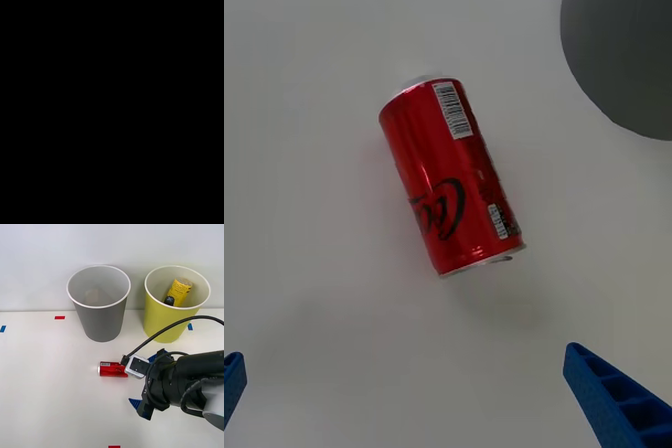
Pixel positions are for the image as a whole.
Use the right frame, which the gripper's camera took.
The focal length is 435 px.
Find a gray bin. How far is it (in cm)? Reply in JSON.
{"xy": [628, 34], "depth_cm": 25.1}
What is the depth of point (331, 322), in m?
0.248
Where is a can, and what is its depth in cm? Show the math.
Location: (451, 176)
Edges: (411, 85), (482, 263)
Apparent size = sqrt((482 - 411)^2 + (263 - 85)^2) = 192 px
Actual size ≈ 10.1 cm
Distance = focal length * actual size / apparent size = 435 * 10.1 / 192 = 22.9 cm
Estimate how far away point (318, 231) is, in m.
0.256
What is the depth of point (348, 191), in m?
0.264
